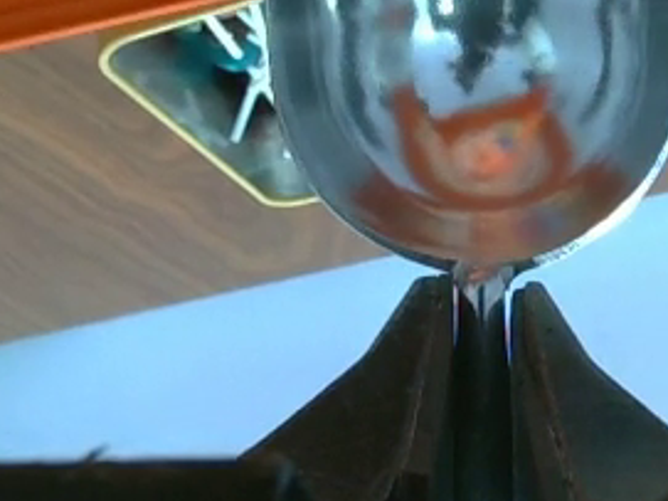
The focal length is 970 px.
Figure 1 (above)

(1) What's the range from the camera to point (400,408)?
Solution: About 0.093 metres
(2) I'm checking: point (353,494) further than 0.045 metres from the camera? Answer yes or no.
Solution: Yes
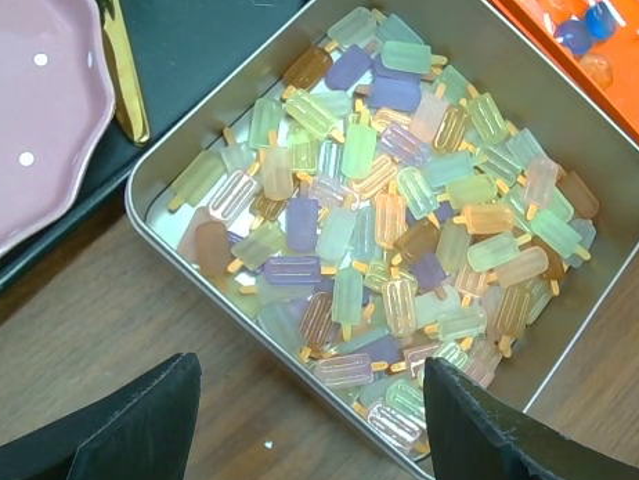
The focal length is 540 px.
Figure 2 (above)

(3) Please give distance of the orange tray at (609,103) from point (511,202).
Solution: About 0.065 metres
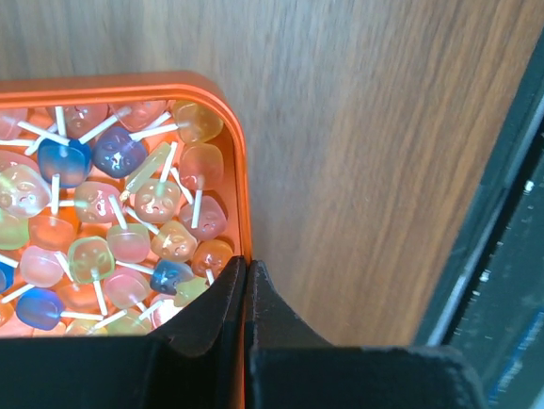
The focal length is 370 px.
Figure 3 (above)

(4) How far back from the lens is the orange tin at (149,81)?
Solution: About 0.148 metres
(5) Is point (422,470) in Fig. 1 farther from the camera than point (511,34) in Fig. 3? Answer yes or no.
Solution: No
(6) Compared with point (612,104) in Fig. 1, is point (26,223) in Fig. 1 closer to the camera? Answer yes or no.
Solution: No
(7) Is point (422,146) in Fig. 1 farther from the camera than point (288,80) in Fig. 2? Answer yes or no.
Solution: No
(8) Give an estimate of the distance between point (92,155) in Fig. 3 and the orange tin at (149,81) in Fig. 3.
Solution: About 0.042 metres
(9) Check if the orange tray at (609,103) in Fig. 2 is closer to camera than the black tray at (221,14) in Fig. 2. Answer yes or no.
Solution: Yes
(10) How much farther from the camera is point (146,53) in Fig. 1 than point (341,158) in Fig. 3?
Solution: 0.033 metres
